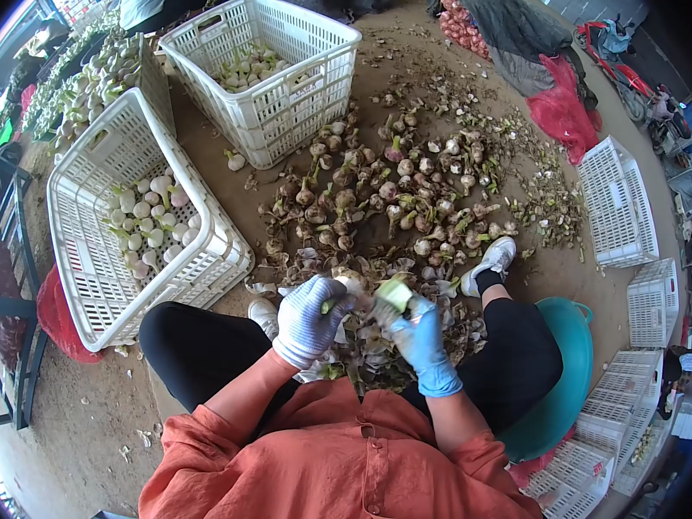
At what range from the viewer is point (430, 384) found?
0.316 metres

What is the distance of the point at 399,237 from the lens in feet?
2.666

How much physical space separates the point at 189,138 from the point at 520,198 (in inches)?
52.44

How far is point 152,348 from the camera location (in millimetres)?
304

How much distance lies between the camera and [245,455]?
9.06 inches

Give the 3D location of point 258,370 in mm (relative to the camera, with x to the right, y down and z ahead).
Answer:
(-112, 143, 310)

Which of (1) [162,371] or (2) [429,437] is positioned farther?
(2) [429,437]

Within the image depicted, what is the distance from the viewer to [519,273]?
2.689 feet

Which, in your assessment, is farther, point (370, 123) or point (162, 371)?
point (370, 123)

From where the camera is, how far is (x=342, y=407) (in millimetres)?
382

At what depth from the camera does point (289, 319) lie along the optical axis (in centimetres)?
31.4

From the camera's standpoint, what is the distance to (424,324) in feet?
1.051

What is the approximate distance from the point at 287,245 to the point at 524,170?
102.8cm

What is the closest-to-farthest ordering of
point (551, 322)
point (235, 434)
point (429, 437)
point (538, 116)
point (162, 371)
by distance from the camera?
point (235, 434) < point (162, 371) < point (429, 437) < point (551, 322) < point (538, 116)

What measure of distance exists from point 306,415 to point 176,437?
20.8 cm

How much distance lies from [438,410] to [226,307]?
64.6cm

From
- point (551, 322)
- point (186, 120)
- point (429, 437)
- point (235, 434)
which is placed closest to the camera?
point (235, 434)

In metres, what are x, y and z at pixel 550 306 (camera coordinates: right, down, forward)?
(0.587, 0.127, 0.585)

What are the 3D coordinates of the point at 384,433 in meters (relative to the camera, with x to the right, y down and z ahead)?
(0.056, 0.239, 0.308)

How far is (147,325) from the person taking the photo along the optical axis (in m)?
0.305

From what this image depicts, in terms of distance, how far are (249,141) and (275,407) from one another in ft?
2.176

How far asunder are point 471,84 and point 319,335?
4.418ft

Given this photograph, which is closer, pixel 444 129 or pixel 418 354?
pixel 418 354
